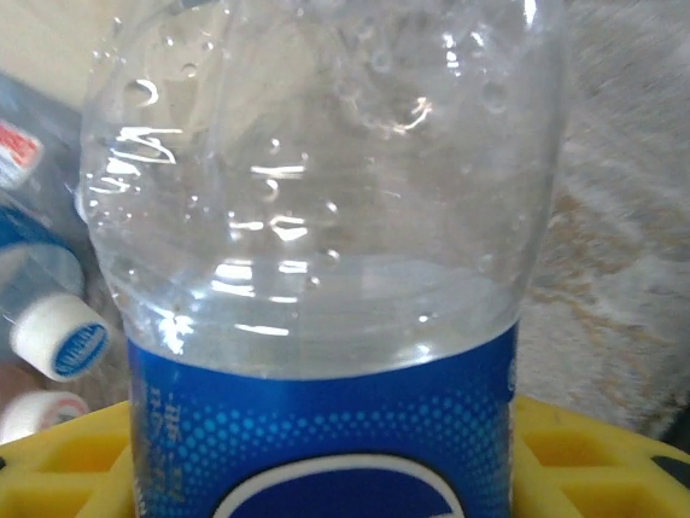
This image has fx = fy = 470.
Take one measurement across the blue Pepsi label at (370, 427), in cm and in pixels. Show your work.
Actual size: about 4.9 cm
Endpoints: (134, 438), (508, 421)
Apparent size = sqrt((508 - 134)^2 + (438 - 421)^2) = 374 px
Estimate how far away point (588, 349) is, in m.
0.17
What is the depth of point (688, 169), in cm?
17.3
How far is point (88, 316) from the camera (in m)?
0.19
